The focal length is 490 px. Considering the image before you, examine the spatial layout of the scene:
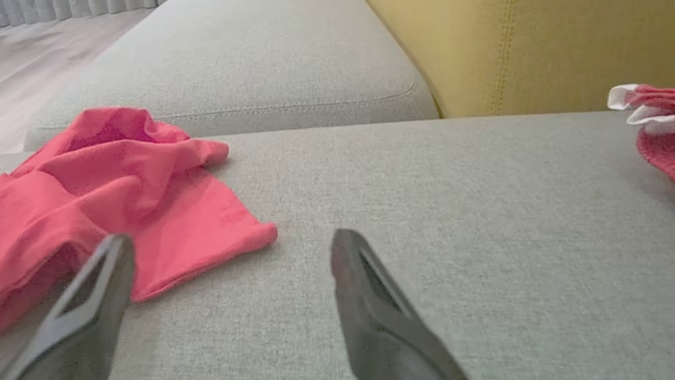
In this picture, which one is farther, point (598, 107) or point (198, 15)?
point (198, 15)

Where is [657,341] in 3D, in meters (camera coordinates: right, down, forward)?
(0.122, 0.059, 0.216)

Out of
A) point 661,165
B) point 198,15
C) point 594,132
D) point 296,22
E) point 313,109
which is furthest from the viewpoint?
point 198,15

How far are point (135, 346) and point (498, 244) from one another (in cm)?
18.2

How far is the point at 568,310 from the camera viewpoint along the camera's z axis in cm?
22.9

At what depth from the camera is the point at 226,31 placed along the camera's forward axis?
79.3cm

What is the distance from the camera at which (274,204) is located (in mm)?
298

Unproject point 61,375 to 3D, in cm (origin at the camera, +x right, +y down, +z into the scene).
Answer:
(-4.1, 2.8, 6.7)

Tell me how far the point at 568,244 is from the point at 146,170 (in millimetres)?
227

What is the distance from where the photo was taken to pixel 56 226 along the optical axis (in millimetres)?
187

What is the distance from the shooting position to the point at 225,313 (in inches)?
8.61

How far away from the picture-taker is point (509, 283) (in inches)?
9.49

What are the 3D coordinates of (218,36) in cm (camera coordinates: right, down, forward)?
(-18.8, -24.6, 77.4)

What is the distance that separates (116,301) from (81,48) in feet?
9.44

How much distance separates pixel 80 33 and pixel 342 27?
108.81 inches

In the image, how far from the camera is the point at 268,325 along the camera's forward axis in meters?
0.21

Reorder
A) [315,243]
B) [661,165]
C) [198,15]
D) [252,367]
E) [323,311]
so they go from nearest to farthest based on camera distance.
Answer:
[252,367] < [323,311] < [315,243] < [661,165] < [198,15]

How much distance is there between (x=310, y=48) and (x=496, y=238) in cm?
50.0

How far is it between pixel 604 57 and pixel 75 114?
59.6cm

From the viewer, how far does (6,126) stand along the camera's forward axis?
1528 millimetres

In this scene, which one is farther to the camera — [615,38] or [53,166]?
[615,38]

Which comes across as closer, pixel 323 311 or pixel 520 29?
pixel 323 311

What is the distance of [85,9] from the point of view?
136.92 inches
